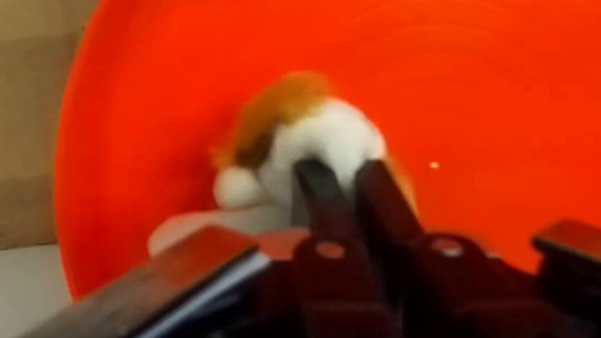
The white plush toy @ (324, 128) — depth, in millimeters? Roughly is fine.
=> 171 mm
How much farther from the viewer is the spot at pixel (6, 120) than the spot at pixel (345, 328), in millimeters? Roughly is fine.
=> 199 mm
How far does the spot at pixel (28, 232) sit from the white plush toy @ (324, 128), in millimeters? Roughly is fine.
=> 182 mm
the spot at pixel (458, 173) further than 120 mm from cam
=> yes
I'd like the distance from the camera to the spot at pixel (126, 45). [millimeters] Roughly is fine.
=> 192 mm
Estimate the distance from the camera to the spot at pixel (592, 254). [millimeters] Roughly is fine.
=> 126 mm
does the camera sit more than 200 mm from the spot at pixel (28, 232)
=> yes
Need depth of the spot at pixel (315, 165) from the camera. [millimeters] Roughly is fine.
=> 168 mm
